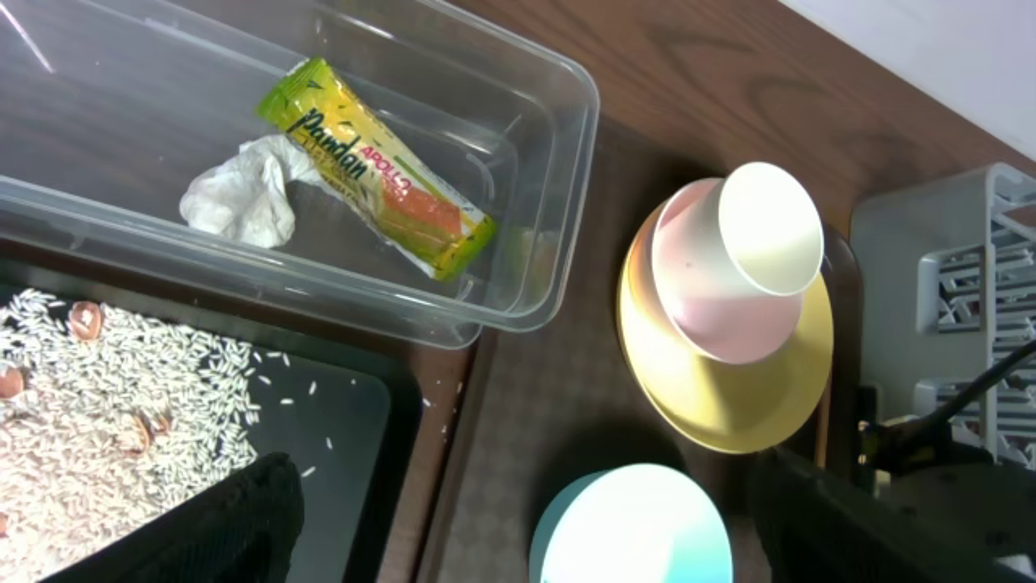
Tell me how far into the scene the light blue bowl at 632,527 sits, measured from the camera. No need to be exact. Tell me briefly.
Roughly 32 centimeters from the viewpoint.

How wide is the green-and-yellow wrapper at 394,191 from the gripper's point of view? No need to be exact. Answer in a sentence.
My estimate is 4 centimeters.

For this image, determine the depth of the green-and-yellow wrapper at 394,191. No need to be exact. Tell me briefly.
Looks like 29 centimeters.

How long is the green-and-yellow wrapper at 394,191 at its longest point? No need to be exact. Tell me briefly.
About 13 centimeters.

